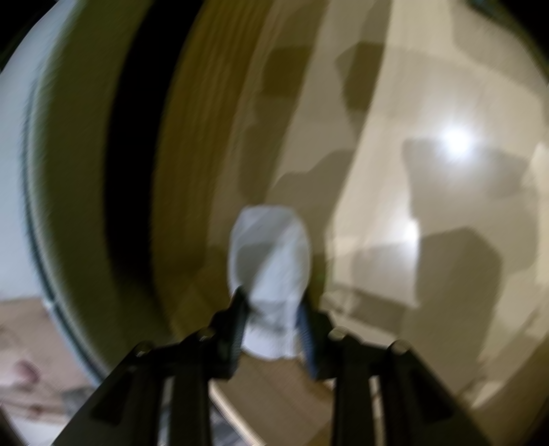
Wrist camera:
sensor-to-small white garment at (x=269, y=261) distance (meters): 0.095
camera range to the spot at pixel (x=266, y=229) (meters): 0.096
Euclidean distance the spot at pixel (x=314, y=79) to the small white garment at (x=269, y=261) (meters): 0.123
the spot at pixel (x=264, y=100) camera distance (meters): 0.147
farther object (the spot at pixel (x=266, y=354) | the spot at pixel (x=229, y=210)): spot at pixel (x=229, y=210)
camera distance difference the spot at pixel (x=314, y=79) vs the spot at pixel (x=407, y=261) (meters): 0.021
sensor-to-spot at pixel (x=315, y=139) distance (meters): 0.122
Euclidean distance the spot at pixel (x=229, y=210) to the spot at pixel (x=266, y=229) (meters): 0.101
